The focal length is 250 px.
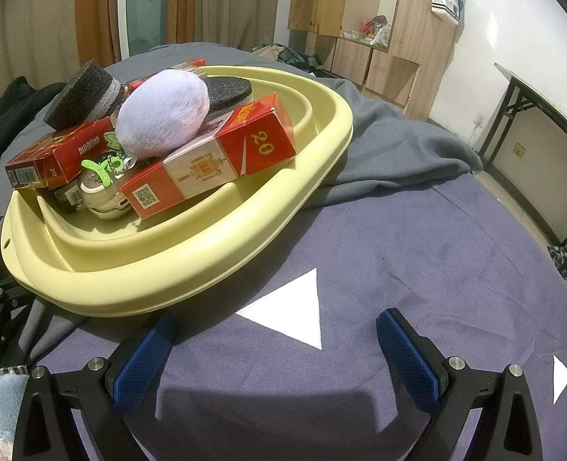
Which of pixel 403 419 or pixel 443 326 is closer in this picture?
pixel 403 419

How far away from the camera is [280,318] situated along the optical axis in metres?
0.118

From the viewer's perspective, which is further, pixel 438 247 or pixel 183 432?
pixel 438 247

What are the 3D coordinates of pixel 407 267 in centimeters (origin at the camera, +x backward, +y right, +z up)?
(-14.2, 7.9, -2.3)

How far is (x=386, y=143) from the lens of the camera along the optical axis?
0.208m

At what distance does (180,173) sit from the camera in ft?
0.358

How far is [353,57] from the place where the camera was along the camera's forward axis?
147.1cm

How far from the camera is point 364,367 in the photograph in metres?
0.103

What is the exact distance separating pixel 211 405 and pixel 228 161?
0.367ft

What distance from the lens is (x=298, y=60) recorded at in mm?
1559

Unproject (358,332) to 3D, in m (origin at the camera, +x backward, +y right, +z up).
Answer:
(-0.115, 0.039, -0.052)

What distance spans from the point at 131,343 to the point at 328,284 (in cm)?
10.3

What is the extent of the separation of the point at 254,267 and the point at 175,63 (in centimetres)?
50.3

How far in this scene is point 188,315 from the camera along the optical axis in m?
0.113

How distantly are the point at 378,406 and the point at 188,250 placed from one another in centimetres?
11.1

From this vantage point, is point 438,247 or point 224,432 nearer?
point 224,432

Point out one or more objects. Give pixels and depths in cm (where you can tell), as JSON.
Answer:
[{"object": "green tag", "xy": [103, 167]}, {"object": "black-framed table", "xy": [557, 115]}, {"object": "black foam disc", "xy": [81, 95]}, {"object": "lilac plush ball", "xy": [165, 115], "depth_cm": 9.8}, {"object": "red carton", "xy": [53, 155]}, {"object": "pale yellow basin", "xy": [177, 283], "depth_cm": 8.0}]

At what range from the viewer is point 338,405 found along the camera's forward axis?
0.091m
